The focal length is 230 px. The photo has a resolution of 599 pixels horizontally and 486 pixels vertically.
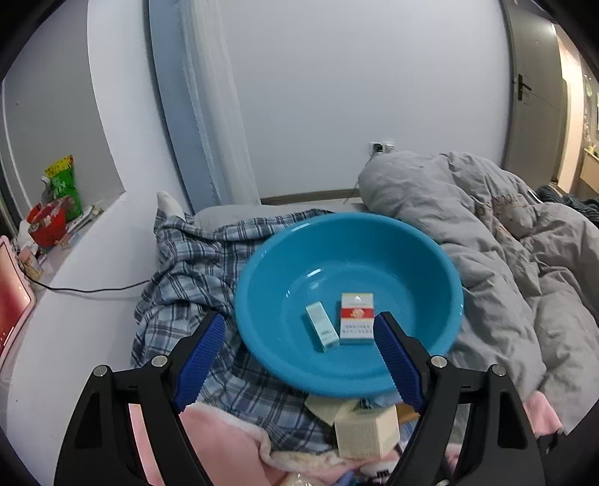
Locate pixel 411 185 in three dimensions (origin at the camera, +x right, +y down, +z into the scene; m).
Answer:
(0.235, -0.142, 0.429)

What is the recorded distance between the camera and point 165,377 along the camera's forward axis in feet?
0.21

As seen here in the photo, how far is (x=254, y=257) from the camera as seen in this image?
0.39 metres

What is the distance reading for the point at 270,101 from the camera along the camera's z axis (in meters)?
1.10

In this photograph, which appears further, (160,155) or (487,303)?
(160,155)

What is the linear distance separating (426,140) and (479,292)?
1.40 metres

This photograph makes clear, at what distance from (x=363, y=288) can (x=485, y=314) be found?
235 mm

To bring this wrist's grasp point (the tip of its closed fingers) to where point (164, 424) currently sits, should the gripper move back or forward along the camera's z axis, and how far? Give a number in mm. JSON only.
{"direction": "back", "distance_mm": 85}

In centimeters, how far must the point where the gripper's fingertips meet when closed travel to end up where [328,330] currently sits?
22.9

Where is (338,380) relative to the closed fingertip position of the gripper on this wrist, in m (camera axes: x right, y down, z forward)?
(0.043, 0.102, 0.087)

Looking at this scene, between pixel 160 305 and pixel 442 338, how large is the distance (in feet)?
1.41

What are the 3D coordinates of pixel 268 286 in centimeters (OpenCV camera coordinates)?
(-5.2, 5.8, 39.0)

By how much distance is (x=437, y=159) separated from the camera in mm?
466

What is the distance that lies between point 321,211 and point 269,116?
37.56 inches

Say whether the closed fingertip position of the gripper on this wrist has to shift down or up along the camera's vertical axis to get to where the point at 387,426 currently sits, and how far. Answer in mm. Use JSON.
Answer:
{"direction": "down", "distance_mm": 167}

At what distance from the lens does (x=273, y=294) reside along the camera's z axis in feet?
1.29

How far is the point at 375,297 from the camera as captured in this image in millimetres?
404

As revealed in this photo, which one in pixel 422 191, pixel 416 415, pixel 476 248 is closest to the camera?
pixel 416 415

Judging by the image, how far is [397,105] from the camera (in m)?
1.10

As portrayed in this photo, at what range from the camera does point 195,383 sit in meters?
0.08

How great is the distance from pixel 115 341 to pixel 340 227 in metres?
0.60

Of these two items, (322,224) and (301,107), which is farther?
(301,107)

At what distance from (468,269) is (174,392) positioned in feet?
1.25

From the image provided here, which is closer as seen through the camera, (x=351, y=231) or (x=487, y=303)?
(x=487, y=303)

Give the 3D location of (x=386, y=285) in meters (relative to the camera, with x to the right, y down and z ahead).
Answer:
(0.167, 0.063, 0.418)

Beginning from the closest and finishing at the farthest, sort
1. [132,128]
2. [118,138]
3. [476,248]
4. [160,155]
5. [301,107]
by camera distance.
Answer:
[476,248], [118,138], [132,128], [160,155], [301,107]

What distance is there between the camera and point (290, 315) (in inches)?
15.57
